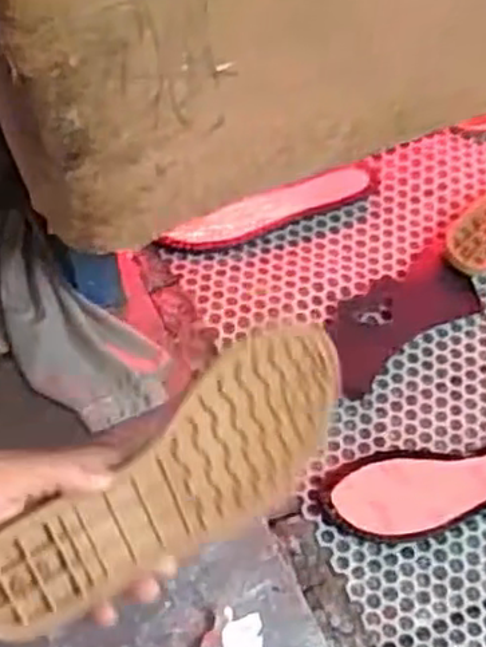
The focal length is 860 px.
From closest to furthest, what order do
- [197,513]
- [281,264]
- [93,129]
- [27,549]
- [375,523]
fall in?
1. [27,549]
2. [197,513]
3. [93,129]
4. [375,523]
5. [281,264]

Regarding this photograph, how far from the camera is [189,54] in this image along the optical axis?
60.0 centimetres

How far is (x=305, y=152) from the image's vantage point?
27.83 inches

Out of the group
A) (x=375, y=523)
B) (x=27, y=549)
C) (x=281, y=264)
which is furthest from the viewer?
(x=281, y=264)

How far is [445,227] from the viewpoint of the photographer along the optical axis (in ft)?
2.896

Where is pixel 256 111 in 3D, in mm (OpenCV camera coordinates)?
(7, -148, 661)

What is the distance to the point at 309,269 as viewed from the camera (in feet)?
2.805

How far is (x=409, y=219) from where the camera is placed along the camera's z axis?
2.920ft

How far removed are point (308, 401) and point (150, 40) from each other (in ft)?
0.805

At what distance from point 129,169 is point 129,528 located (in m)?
0.303

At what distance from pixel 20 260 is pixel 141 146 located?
20.6 centimetres

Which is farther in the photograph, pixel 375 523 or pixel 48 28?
pixel 375 523

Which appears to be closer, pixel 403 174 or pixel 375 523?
pixel 375 523

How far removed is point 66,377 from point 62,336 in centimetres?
3.7

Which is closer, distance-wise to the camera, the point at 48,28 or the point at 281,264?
the point at 48,28

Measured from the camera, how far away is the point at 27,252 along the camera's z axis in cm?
78.5

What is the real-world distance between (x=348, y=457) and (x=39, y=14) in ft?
1.375

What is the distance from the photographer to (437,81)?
69.9 cm

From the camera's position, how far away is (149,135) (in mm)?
634

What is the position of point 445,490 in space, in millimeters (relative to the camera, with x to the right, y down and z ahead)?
(169, 141, 719)

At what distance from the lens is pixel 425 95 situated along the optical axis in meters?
0.707

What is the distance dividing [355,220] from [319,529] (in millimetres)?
329

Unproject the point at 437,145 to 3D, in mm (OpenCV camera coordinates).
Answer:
(197, -176, 958)
